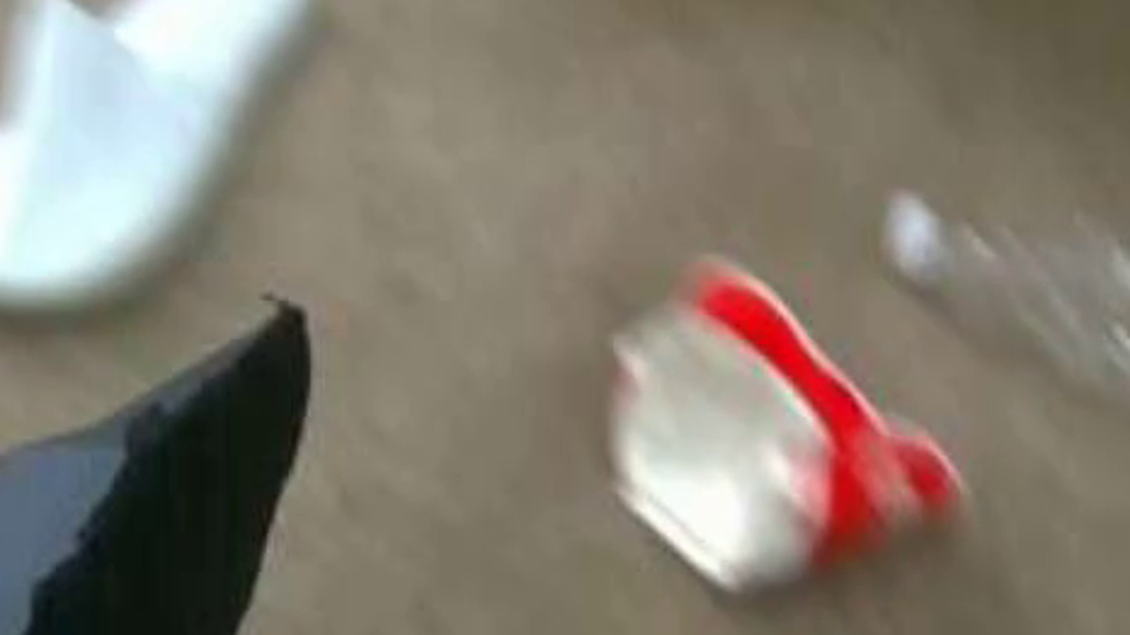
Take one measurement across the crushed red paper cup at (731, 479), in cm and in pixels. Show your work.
Real size ≈ 10.3 cm
Edges: (672, 544), (835, 368)
Apparent size = √((835 − 672)² + (544 − 368)²) = 240 px
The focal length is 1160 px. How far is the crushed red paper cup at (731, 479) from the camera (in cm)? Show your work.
Depth = focal length × real size ÷ apparent size = 1160 × 10.3 ÷ 240 = 49.8 cm
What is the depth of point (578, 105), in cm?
69.5
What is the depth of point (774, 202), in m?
0.667
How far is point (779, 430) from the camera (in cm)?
48.6
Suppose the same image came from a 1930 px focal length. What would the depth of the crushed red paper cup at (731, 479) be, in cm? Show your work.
Depth = focal length × real size ÷ apparent size = 1930 × 10.3 ÷ 240 = 82.8 cm
